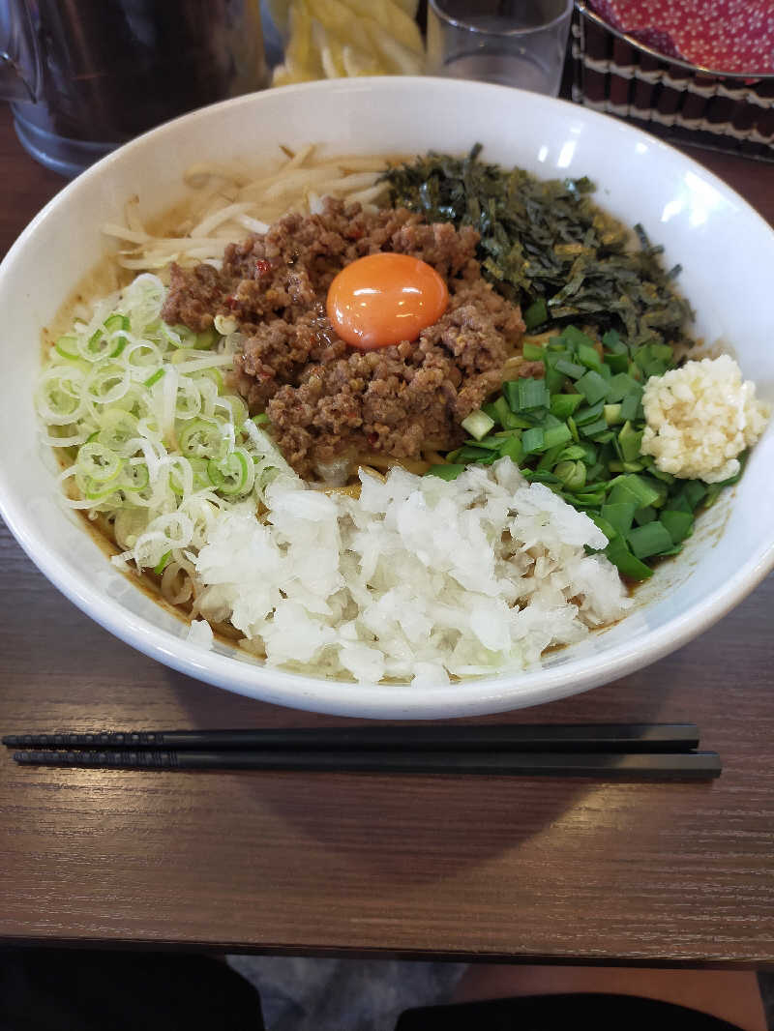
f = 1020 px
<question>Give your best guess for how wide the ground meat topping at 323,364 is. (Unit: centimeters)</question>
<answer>It measures about 11.2 cm.</answer>
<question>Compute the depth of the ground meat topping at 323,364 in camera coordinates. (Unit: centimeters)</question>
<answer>Looks like 33.9 cm.</answer>
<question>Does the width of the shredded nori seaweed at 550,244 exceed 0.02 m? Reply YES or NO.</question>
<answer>YES.</answer>
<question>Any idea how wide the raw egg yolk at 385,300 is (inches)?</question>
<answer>Around 1.6 in across.</answer>
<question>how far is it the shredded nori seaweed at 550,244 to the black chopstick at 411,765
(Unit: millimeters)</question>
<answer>roughly 193 mm</answer>
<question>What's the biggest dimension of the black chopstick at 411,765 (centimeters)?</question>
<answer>Roughly 19.7 cm.</answer>
